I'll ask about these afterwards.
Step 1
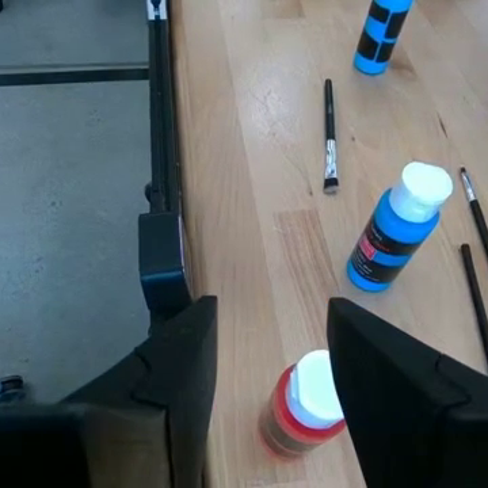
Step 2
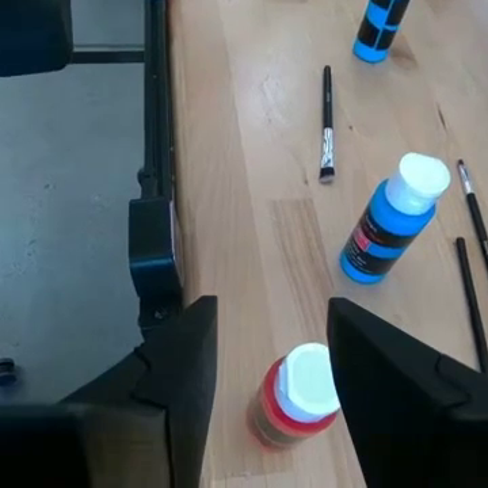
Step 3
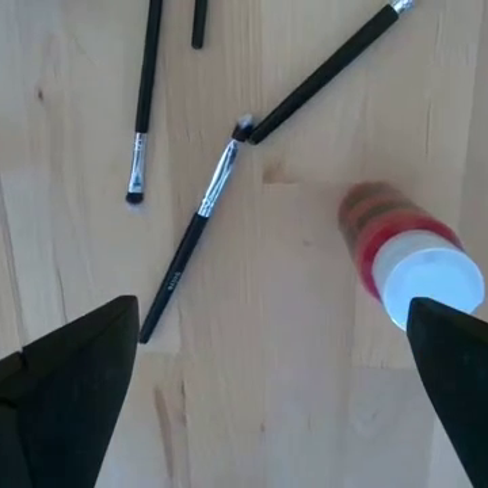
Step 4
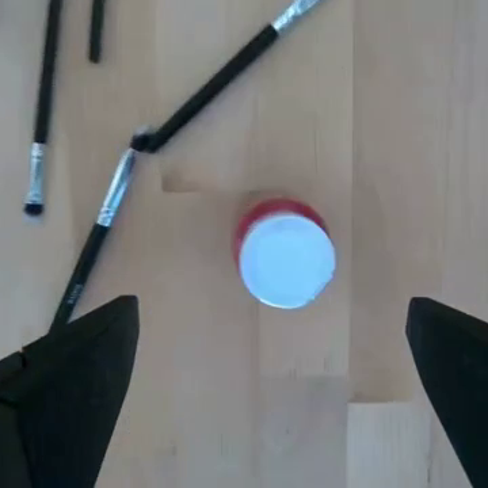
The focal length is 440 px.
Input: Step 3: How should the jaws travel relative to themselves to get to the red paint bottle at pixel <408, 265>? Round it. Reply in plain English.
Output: 4 centimeters to the right, 1 centimeter up and 1 centimeter forward from the fingertips.
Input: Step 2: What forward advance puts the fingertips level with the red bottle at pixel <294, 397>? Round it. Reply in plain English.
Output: About 3 centimeters.
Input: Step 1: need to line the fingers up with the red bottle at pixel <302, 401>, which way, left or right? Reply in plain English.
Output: right
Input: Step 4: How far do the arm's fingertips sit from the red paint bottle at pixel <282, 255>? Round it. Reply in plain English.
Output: Estimated at 2 centimeters.
